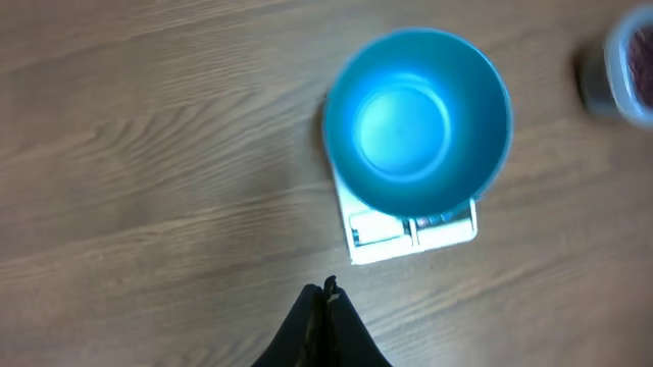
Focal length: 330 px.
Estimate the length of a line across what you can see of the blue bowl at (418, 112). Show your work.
Real size ~ 16.6 cm
Opposite edges: (417, 29), (417, 216)
Apparent size = 216 - 29 = 187 px
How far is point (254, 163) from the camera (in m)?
0.39
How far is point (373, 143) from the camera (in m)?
0.36
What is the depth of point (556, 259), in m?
0.41
